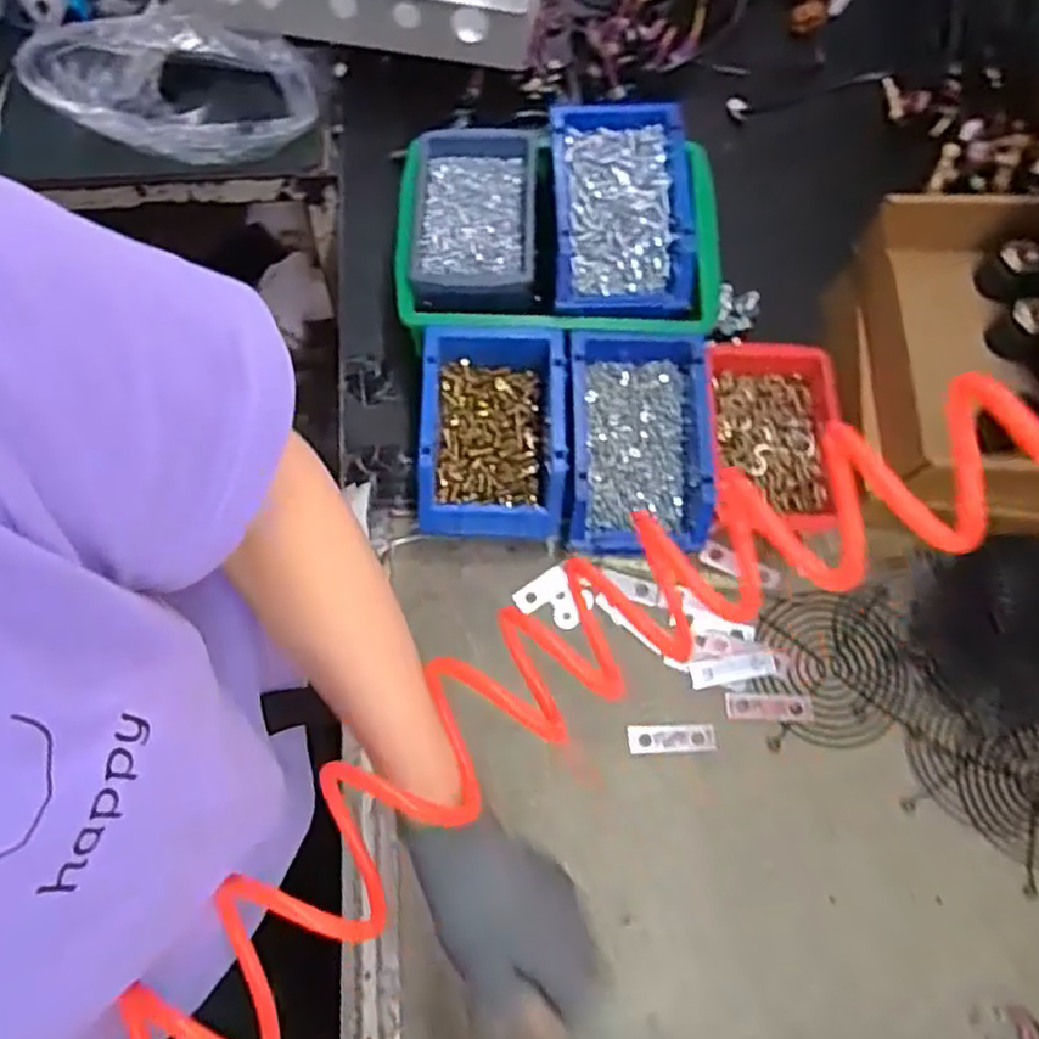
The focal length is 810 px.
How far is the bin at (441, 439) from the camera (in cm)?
62.2
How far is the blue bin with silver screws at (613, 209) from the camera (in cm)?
61.7
